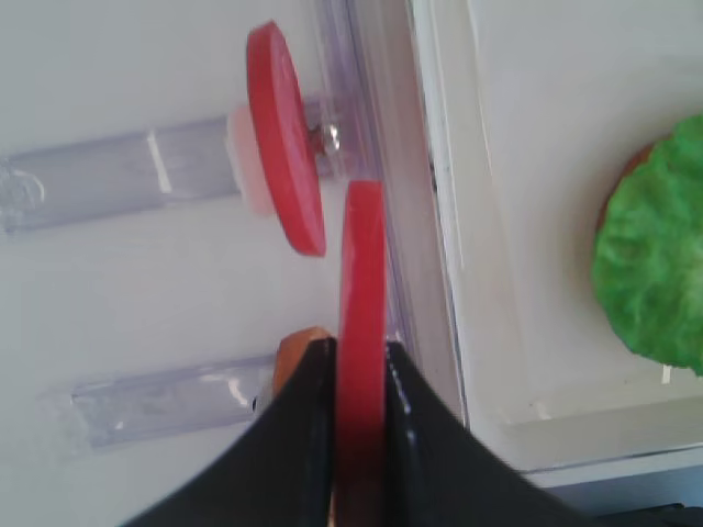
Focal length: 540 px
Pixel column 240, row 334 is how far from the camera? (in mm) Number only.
257

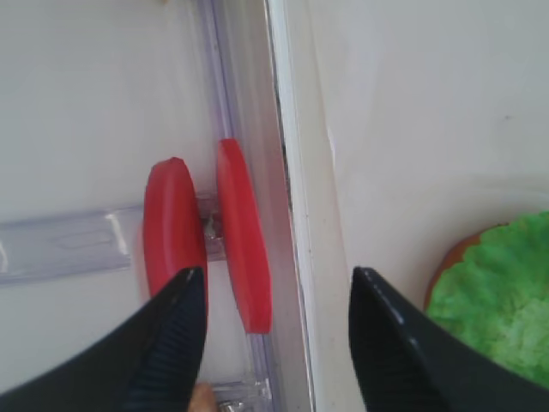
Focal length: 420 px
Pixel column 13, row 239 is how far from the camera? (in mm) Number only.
221

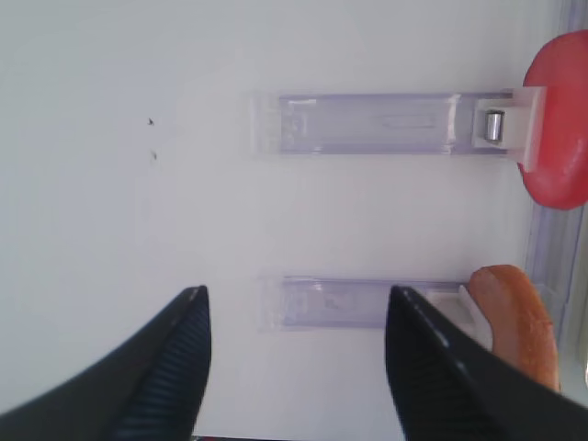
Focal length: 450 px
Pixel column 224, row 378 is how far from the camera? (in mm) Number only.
315

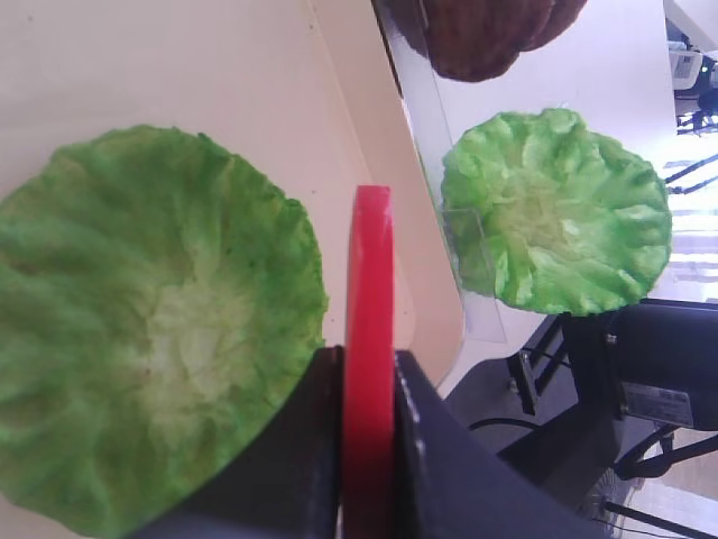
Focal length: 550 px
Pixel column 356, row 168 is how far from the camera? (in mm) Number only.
247

